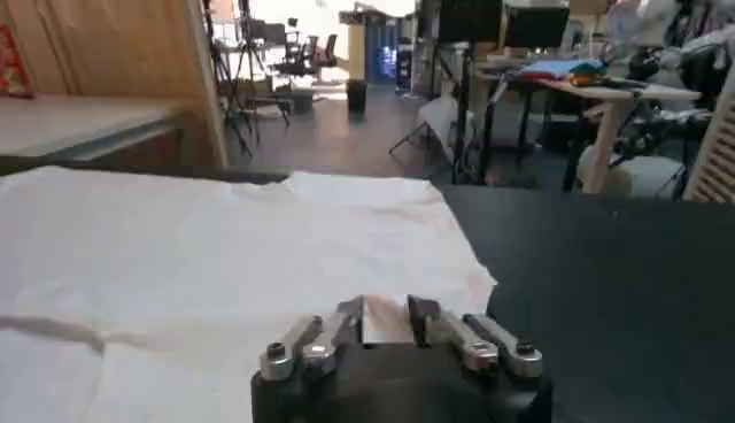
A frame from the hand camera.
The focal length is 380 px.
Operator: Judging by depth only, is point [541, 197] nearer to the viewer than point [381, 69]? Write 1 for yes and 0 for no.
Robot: 1
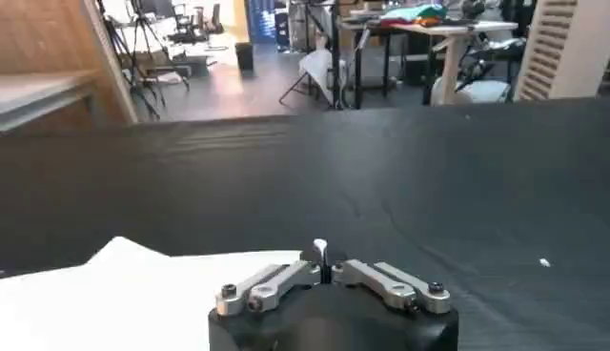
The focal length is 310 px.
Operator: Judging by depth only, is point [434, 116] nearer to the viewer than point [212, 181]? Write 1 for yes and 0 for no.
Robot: 0
